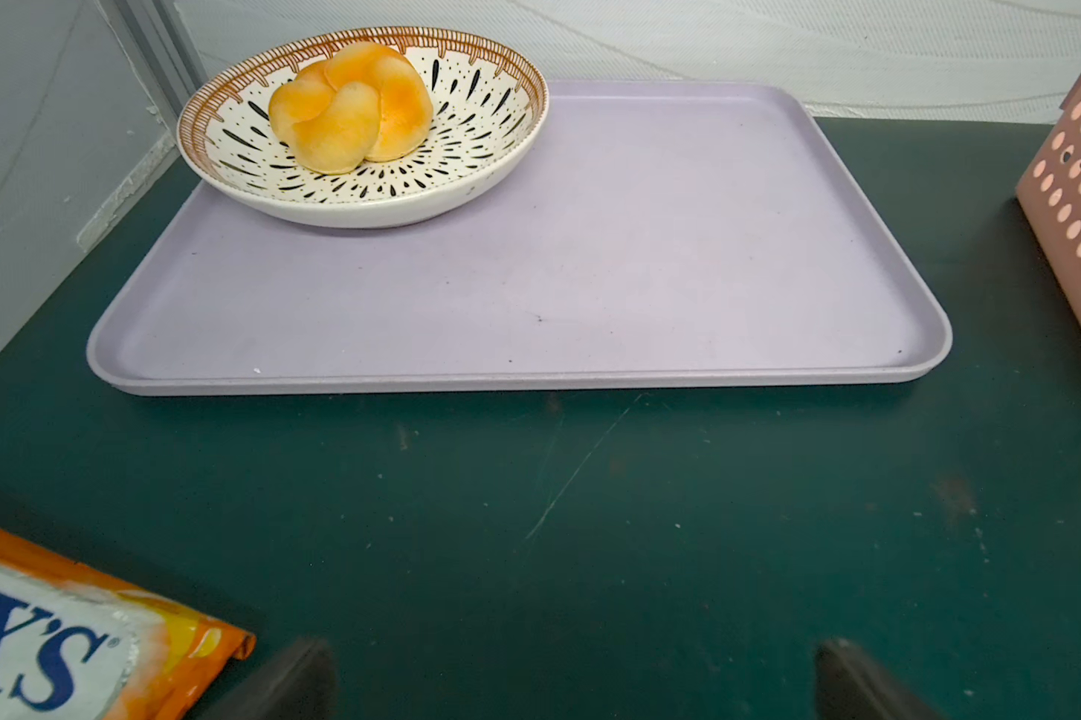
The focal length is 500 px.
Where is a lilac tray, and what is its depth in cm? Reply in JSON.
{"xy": [636, 265], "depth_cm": 26.1}
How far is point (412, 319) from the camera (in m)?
0.236
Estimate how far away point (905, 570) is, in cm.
17.2
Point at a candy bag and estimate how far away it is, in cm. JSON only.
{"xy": [4, 652], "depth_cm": 13.3}
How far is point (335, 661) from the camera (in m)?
0.153
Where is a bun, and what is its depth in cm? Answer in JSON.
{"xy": [353, 105], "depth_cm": 28.0}
